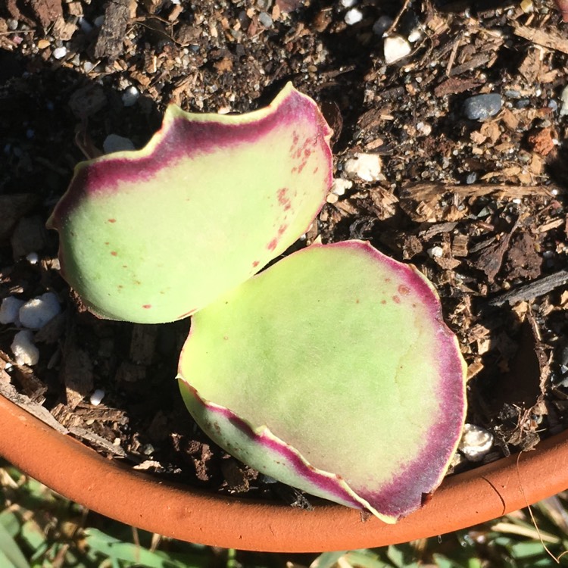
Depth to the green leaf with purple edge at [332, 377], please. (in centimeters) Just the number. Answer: 15.2
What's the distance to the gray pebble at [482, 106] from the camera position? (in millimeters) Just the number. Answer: 179
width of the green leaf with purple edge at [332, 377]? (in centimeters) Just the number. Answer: 4.6
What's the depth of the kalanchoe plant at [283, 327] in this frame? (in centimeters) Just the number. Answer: 15.5
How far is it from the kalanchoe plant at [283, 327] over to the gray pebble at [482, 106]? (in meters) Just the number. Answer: 0.059
